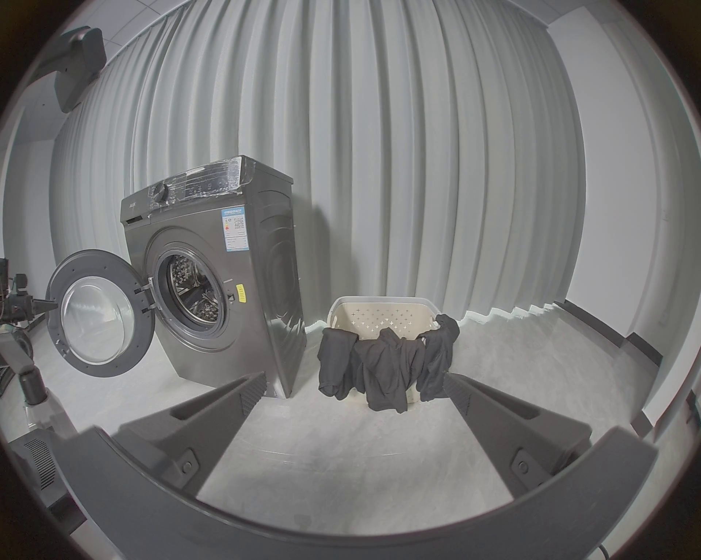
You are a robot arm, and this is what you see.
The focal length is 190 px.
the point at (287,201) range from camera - 70.3 cm
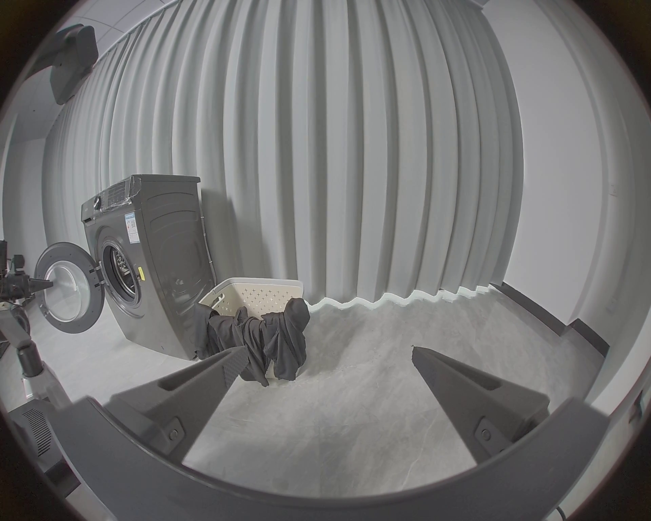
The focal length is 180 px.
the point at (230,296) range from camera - 74.1 cm
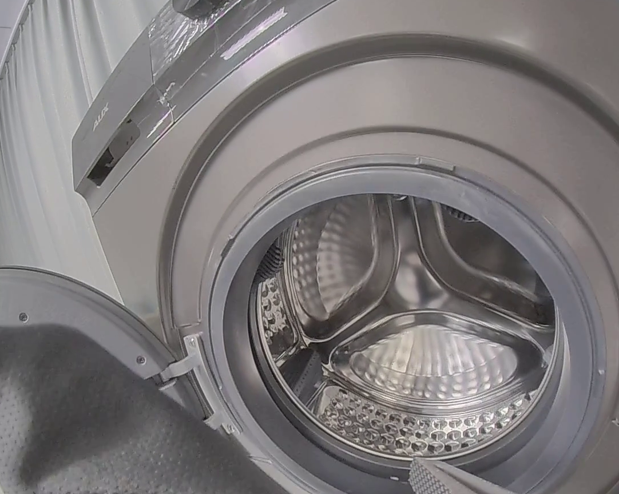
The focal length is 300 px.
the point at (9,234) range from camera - 207.8 cm
